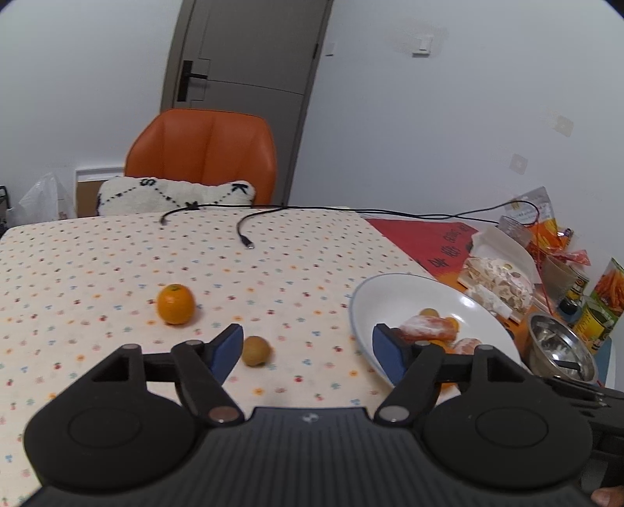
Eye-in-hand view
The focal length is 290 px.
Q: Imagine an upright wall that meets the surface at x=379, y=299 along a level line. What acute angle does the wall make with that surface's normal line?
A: 41 deg.
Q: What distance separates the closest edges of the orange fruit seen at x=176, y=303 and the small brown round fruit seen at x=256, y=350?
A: 61 millimeters.
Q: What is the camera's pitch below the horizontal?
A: 27 deg.
